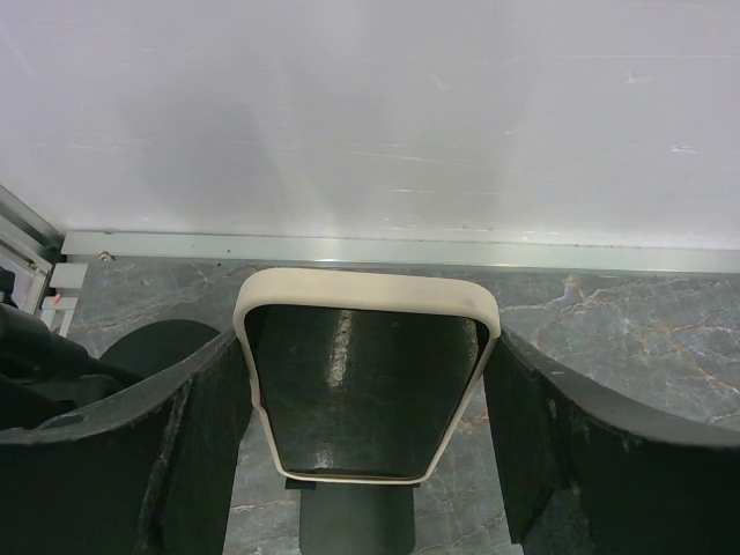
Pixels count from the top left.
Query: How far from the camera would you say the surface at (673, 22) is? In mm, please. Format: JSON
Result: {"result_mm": 203}
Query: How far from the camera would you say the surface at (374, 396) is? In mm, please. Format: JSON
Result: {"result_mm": 155}
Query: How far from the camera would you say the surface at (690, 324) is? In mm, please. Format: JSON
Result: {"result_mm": 337}
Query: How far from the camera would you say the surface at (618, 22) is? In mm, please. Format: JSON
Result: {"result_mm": 203}
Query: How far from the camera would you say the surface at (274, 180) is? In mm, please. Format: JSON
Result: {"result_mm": 314}
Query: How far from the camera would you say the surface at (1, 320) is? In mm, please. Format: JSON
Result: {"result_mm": 150}
